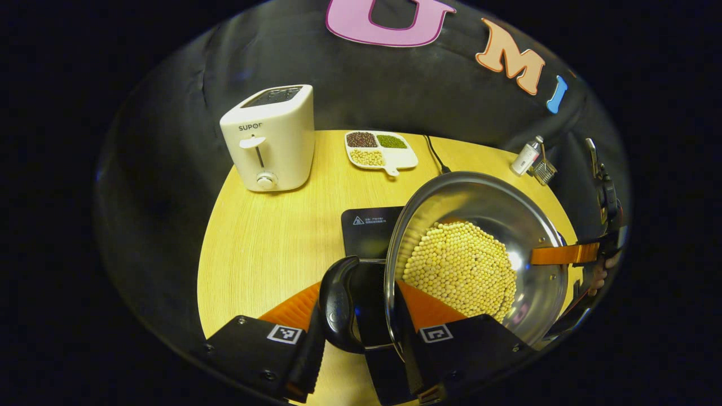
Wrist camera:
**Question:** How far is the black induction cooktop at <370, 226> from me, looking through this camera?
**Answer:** Its depth is about 8.2 in.

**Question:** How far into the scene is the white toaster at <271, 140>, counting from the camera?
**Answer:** Looks like 7.8 in.

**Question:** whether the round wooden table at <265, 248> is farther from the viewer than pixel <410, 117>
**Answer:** no

